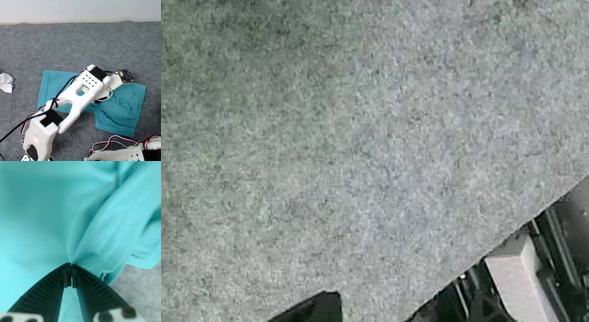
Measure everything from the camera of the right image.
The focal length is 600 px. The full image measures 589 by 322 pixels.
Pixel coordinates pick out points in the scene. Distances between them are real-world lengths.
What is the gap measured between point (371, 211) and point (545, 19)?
0.446 ft

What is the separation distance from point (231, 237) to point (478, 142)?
0.13 meters

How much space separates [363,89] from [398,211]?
0.182 feet

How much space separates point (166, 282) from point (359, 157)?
0.09m

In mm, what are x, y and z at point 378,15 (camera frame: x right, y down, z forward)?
(1, -62, 264)

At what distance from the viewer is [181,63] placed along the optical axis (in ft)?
0.73

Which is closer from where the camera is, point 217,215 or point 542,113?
point 217,215

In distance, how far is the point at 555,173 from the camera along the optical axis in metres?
0.32

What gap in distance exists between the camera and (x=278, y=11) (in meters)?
0.24

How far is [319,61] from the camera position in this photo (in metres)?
0.25

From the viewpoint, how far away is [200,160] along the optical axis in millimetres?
227

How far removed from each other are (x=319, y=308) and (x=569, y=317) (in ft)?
3.08

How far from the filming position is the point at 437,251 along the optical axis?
10.98 inches

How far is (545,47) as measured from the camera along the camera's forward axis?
310 mm

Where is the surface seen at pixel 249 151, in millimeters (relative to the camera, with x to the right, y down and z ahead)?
(-49, -4, 236)

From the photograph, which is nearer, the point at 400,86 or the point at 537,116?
the point at 400,86

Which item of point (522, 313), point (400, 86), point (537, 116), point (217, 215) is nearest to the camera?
point (217, 215)

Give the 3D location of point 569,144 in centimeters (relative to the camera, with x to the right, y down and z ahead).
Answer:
(10.3, -0.9, 31.9)

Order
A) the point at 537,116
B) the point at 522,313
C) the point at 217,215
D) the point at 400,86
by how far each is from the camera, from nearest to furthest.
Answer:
the point at 217,215
the point at 400,86
the point at 537,116
the point at 522,313

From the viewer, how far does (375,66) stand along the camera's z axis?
264mm

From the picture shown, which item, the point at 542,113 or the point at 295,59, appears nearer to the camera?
the point at 295,59

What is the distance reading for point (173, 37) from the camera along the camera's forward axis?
0.22 m

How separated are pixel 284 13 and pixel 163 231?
9.6 cm
